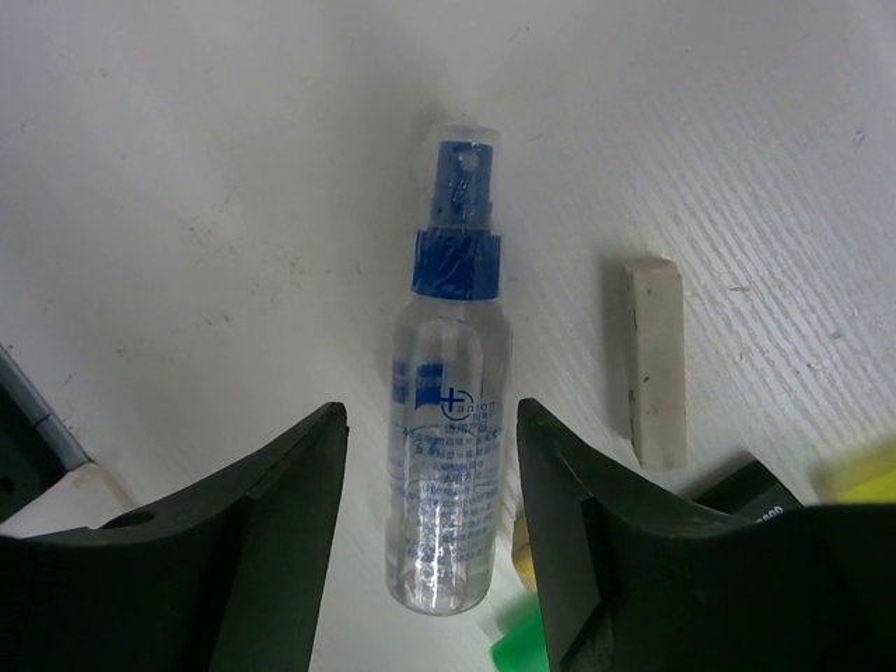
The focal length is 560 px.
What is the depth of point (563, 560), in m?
0.09
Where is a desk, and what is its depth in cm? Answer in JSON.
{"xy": [210, 168], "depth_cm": 16.3}
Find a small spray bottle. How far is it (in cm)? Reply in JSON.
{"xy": [451, 462], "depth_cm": 14.5}
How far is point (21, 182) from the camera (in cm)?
17.5
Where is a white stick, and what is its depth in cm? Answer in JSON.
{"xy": [655, 361], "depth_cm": 13.9}
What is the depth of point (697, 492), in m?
0.16
